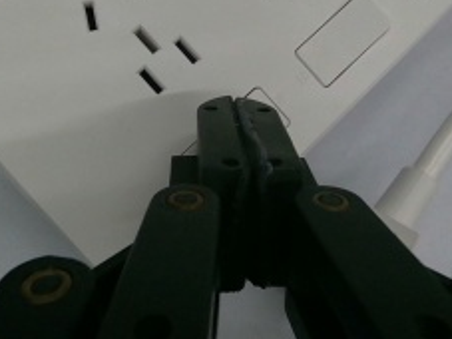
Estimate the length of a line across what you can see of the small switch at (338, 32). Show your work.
Actual size: about 1.4 cm
Opposite edges: (327, 20), (359, 55)
Size in the image = sqrt((359 - 327)^2 + (55 - 20)^2) = 47 px
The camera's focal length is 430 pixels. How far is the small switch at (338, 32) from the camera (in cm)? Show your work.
Distance = focal length * actual size / size in the image = 430 * 1.4 / 47 = 12.8 cm
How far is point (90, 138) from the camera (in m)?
0.11
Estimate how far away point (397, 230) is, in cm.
11.1
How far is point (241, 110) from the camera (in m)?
0.10
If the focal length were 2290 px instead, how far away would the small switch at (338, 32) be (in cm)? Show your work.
Distance = focal length * actual size / size in the image = 2290 * 1.4 / 47 = 68.2 cm
